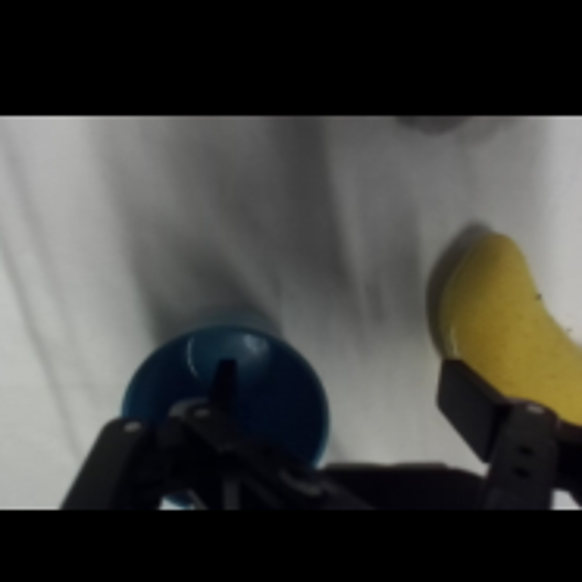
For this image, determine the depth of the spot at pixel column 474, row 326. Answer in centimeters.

approximately 19.0 centimeters

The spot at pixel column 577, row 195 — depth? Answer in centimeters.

approximately 21.8 centimeters

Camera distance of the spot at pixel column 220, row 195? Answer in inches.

approximately 7.8 inches

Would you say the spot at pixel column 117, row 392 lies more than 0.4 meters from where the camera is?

nope

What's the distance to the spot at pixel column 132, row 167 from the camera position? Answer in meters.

approximately 0.190 meters

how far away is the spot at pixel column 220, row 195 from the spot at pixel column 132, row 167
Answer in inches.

approximately 1.8 inches

